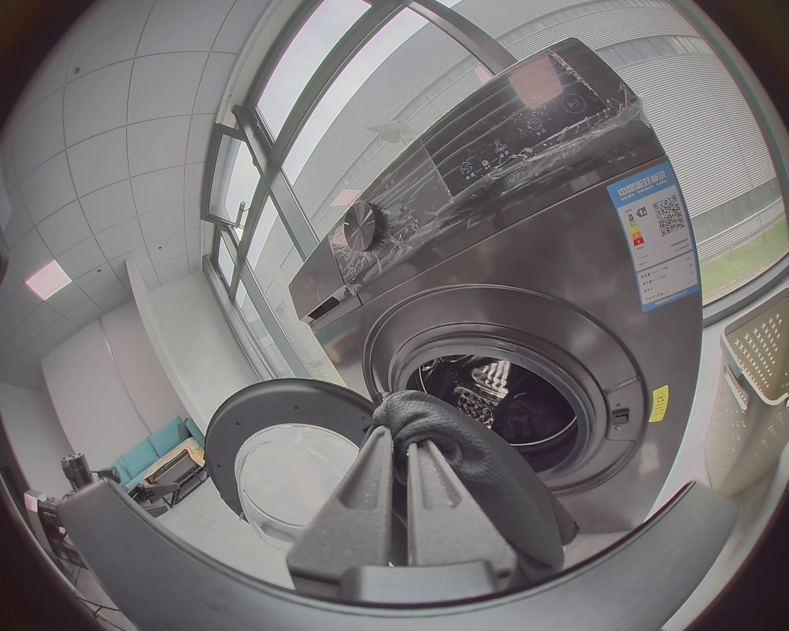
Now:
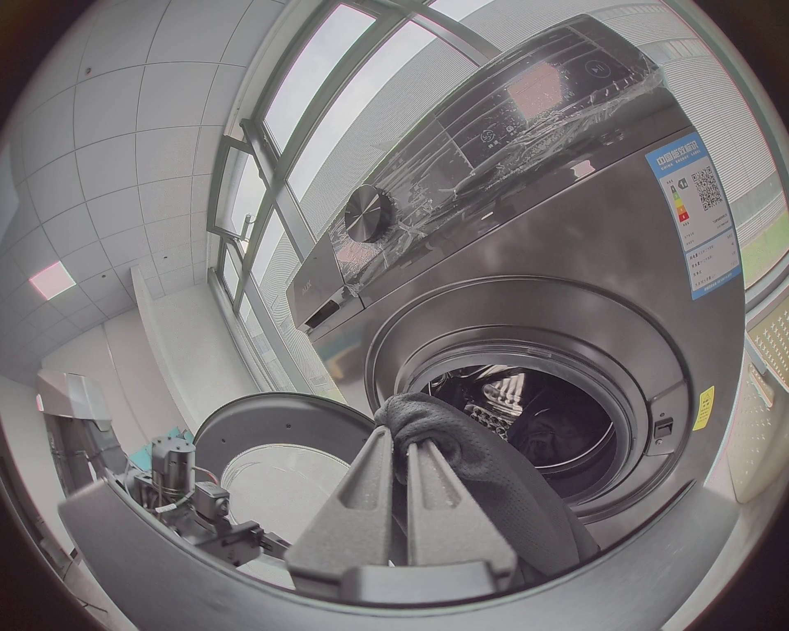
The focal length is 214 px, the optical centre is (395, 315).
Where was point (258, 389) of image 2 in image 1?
[257, 374]
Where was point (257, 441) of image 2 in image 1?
[267, 423]
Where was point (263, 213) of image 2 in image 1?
[257, 200]
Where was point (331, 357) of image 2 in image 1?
[329, 341]
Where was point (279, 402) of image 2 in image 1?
[285, 387]
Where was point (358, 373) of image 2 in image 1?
[355, 357]
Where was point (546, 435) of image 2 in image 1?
[523, 416]
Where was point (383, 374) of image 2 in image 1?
[378, 359]
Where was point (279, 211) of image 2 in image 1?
[273, 197]
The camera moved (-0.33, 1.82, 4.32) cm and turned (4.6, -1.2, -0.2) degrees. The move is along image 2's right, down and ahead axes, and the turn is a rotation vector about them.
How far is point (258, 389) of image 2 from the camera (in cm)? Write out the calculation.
Match in image 1: (257, 374)
Lens distortion: too large to triangulate
Depth ≈ 313.7 cm
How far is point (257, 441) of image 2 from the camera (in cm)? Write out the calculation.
Match in image 1: (267, 423)
Lens distortion: too large to triangulate
Depth ≈ 28.2 cm
